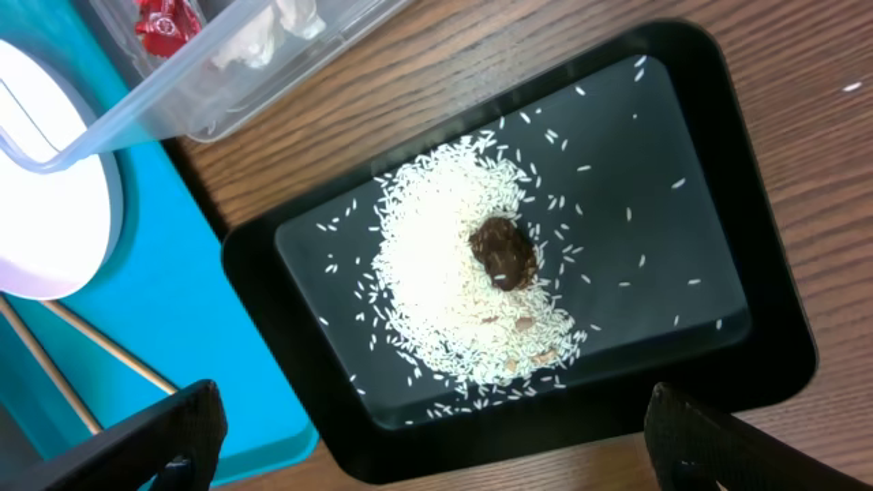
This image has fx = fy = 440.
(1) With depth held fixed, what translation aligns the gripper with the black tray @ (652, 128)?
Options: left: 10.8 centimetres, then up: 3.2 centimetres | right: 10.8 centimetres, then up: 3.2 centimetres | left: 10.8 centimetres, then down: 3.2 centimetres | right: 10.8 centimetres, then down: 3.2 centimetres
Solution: right: 10.8 centimetres, then up: 3.2 centimetres
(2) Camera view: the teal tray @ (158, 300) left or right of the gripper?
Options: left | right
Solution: left
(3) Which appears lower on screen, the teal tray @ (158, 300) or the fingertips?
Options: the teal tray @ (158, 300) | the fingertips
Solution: the fingertips
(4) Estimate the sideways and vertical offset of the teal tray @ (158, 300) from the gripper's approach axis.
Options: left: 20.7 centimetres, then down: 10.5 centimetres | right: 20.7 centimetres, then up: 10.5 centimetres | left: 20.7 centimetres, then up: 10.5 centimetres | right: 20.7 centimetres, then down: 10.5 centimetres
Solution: left: 20.7 centimetres, then down: 10.5 centimetres
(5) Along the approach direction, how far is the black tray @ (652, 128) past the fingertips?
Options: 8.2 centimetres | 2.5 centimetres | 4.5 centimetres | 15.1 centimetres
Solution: 15.1 centimetres
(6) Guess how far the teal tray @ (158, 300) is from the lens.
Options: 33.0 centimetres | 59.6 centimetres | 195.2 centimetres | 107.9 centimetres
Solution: 33.0 centimetres
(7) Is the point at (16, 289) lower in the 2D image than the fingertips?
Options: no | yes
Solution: no
